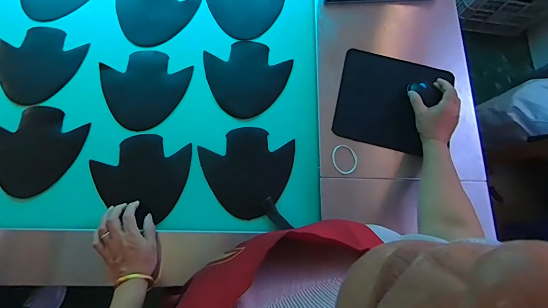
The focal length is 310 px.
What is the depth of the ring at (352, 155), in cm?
64.1
